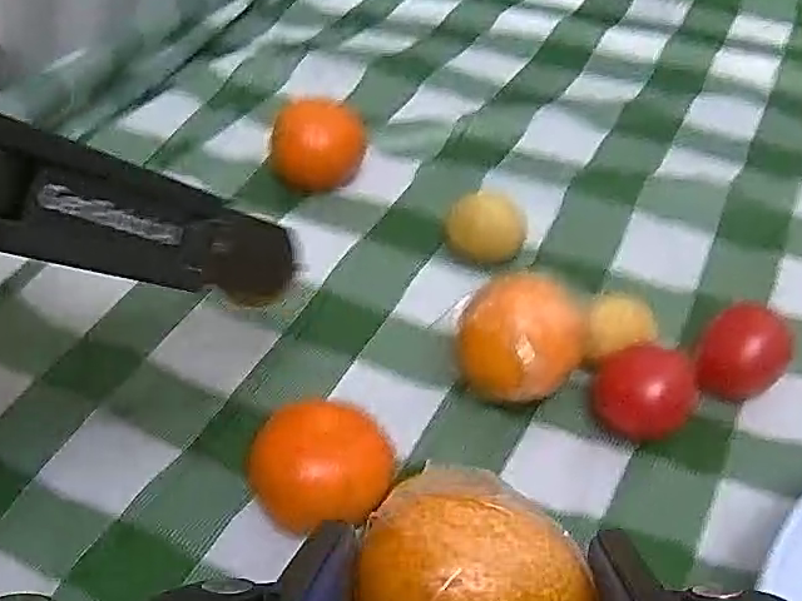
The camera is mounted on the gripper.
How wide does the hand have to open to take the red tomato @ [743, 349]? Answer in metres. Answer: ~0.031 metres
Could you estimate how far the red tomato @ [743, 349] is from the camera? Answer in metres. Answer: ~0.312 metres
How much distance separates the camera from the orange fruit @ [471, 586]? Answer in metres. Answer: ~0.123 metres
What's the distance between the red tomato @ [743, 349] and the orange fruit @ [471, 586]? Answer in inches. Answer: ~8.4 inches
